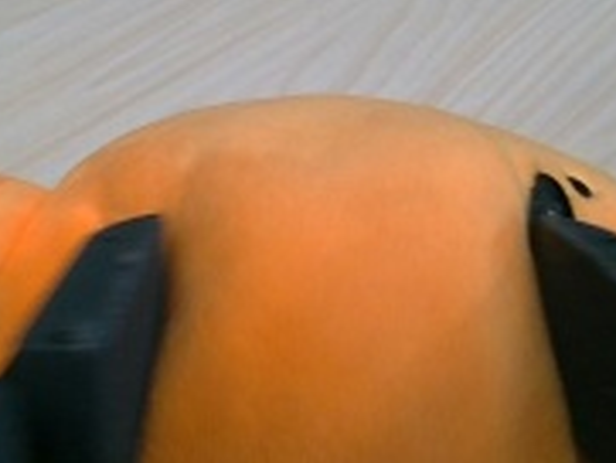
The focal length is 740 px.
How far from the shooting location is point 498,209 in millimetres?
108

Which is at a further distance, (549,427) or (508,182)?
(508,182)

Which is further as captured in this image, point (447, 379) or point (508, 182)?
point (508, 182)

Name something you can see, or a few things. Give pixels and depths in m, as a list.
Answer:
- plush [331, 195]: 0.104 m

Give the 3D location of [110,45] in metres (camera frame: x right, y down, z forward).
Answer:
(-0.084, -0.079, 0.310)

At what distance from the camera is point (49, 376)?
6.9 cm

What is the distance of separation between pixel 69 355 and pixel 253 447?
3.3 centimetres

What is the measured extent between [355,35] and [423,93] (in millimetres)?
47

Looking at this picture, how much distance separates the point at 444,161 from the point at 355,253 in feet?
0.079

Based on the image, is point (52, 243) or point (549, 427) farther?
point (52, 243)

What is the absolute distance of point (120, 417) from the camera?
3.05 inches

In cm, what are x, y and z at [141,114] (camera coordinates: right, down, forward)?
(-6.4, -4.5, 27.9)

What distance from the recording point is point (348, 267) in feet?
0.320

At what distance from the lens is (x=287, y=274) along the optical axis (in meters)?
0.097

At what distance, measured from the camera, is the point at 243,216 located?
103 mm

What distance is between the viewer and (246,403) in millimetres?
94

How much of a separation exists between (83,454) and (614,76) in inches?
11.28

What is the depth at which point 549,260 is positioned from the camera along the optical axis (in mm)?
99
